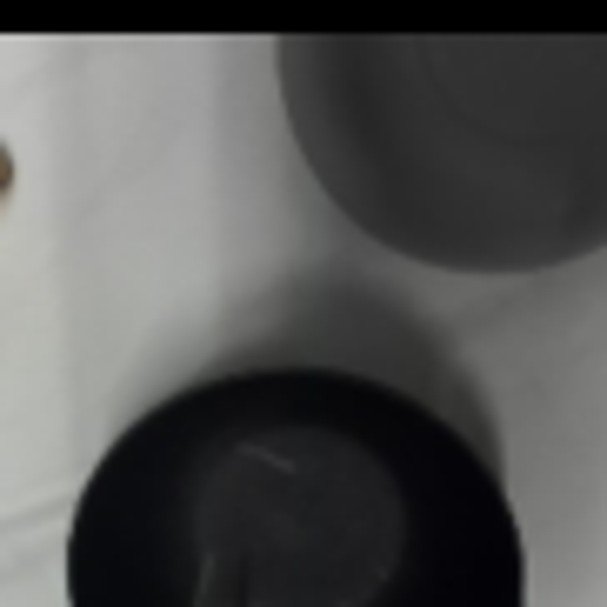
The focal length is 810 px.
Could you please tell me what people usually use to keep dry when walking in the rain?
An umbrella

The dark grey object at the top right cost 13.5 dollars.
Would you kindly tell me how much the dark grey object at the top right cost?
The dark grey object at the top right cost 13.5 dollars.

how far away is the black bowl at pixel (296, 543) from the camera in this shot
About 353 millimeters.

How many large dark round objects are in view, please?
Two

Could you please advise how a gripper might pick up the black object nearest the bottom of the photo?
Grip it gently by its rim and keep it level while lifting.

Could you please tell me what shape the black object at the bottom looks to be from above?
Round

